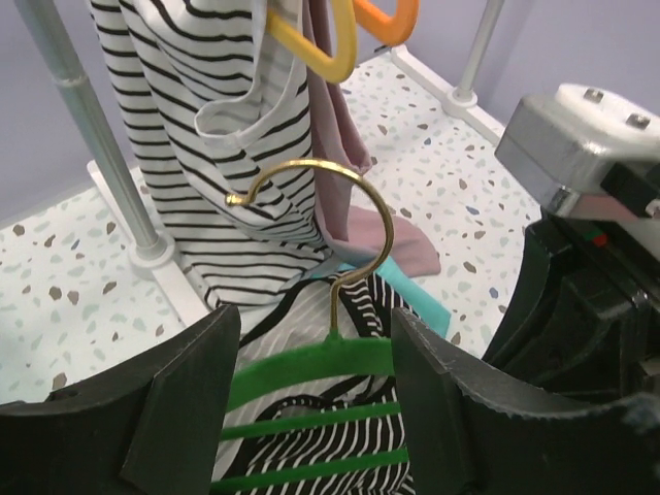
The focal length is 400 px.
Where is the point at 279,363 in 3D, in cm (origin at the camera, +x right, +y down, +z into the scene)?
(-2.3, 4.6, 16.4)

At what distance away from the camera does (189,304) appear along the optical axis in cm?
46.1

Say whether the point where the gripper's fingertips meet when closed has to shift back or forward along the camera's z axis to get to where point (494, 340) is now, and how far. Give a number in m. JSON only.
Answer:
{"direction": "forward", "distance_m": 0.060}

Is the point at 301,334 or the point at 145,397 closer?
the point at 145,397

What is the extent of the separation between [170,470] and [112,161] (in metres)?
0.35

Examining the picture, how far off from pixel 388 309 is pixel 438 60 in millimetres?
633

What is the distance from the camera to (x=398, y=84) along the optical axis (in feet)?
2.51

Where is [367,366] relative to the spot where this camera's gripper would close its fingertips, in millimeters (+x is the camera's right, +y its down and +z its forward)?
(21, 24, 19)

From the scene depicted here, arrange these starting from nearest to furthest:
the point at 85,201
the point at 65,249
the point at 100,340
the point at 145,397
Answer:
the point at 145,397 → the point at 100,340 → the point at 65,249 → the point at 85,201

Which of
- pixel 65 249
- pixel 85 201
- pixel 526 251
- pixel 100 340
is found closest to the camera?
pixel 526 251

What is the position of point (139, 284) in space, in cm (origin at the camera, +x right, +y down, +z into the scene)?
(-24.2, 4.1, 49.1)

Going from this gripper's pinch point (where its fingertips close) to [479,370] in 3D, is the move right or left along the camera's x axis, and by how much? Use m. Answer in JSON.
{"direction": "right", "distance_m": 0.039}

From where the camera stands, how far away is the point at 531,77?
69.3 centimetres

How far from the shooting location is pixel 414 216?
58.7 cm

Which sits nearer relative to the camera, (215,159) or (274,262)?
(215,159)

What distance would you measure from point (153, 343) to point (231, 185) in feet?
0.77

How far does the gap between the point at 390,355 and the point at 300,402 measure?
0.19 metres

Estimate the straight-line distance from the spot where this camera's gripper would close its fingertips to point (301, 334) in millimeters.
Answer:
231

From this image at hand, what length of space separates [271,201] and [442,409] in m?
0.27

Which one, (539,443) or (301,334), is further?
(301,334)

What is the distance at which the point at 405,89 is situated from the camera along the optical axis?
29.89 inches

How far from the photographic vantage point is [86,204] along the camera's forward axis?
1.807 feet

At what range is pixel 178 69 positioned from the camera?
291 mm

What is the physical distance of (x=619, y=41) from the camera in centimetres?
57.3

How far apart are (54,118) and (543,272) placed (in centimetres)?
58.4

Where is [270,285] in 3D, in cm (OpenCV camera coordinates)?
(-7.6, 4.0, 46.6)

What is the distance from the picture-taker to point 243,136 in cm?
26.9
